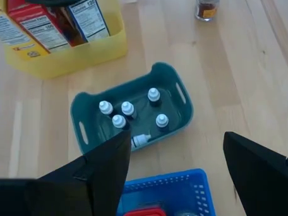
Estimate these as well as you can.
[request] How far is the grey-blue tray near 83,124 displaced sideways from the gripper fingers? A rough figure will do.
[reply] That's 5 inches left.
[request] how far forward must the claw go to be level with the grey-blue tray near 83,124
A rough figure will do.
[reply] Estimated 7 inches.
